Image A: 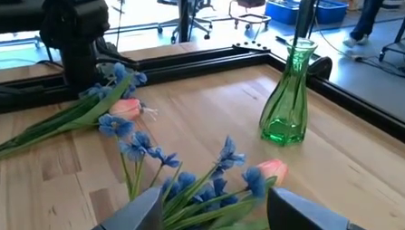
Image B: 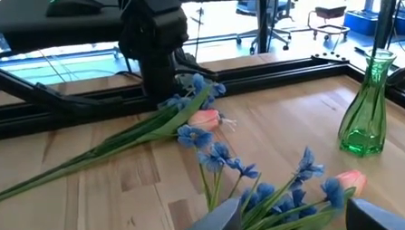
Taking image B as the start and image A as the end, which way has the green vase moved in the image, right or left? Left.
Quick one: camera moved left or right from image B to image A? Right.
